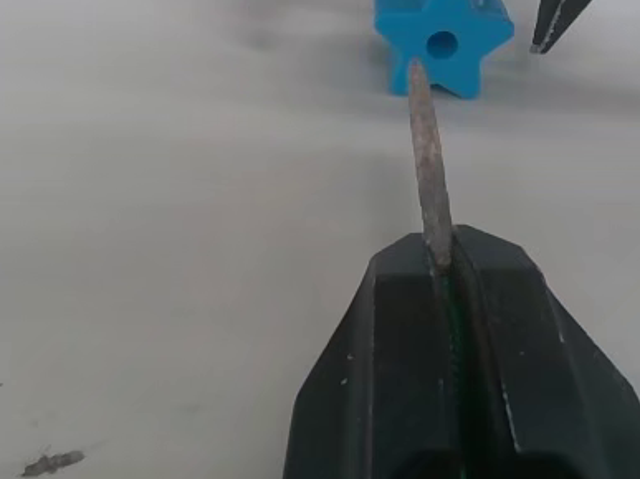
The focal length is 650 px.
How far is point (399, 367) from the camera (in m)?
0.063
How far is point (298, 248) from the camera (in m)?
0.121
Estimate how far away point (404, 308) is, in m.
0.070
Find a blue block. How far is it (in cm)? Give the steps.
Position in the image: (440, 25)
Edges: (381, 35), (503, 5)
Size in pixels = sqrt((503 - 381)**2 + (35 - 5)**2) = 126 px
Physical size ~ 3.0 cm
Distance from the camera = focal length * physical size / size in pixels = 650 * 3.0 / 126 = 15.5 cm
